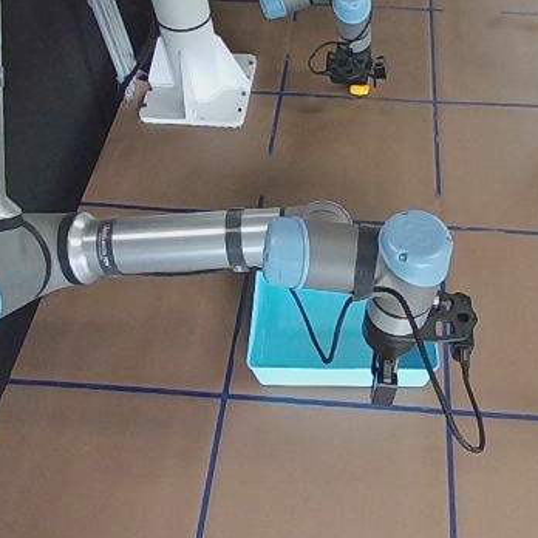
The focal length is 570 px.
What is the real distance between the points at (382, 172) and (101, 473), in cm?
83.2
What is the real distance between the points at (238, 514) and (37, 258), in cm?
52.2
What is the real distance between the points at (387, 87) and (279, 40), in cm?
35.8
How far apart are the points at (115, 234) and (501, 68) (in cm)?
118.9
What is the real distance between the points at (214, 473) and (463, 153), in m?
0.884
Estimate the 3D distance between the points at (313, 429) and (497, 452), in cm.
31.5
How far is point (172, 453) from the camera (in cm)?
96.8
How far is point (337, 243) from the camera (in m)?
0.584
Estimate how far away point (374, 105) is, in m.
1.457
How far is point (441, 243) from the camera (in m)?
0.567
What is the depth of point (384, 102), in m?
1.461
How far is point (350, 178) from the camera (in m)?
1.317
